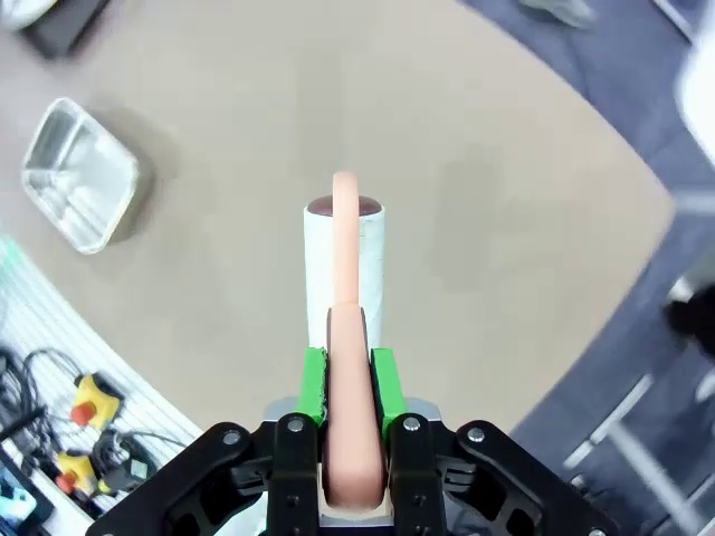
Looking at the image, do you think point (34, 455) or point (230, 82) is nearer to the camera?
point (230, 82)

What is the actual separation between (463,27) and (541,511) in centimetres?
45.2

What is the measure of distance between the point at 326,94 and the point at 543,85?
24.0 centimetres

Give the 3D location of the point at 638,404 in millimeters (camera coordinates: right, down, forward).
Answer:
(1093, 508, 1267)

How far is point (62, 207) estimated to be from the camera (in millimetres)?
404

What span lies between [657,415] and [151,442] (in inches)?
68.57

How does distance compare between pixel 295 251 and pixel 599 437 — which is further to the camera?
pixel 599 437

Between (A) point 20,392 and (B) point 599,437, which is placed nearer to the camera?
(A) point 20,392

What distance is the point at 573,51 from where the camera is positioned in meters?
1.021

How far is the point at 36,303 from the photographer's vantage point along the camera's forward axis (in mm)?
621

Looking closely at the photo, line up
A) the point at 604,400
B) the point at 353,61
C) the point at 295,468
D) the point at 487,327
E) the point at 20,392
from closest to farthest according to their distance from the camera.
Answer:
the point at 295,468
the point at 353,61
the point at 487,327
the point at 20,392
the point at 604,400

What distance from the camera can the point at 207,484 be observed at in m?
0.085

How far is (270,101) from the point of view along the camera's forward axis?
40.4cm

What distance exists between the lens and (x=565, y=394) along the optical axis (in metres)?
1.292

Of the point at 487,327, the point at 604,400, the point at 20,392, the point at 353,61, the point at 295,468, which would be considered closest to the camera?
the point at 295,468

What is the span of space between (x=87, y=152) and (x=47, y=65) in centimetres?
18.8

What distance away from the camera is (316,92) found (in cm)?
40.0

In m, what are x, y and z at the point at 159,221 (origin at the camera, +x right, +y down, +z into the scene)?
(-0.234, -0.062, 0.432)

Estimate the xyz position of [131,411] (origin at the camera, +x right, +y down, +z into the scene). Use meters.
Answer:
(-0.422, 0.252, 0.639)

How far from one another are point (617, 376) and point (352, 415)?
152.9 centimetres

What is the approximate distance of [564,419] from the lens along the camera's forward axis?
130.7 cm

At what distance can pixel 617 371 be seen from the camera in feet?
4.124

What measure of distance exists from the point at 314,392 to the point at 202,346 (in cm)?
37.4
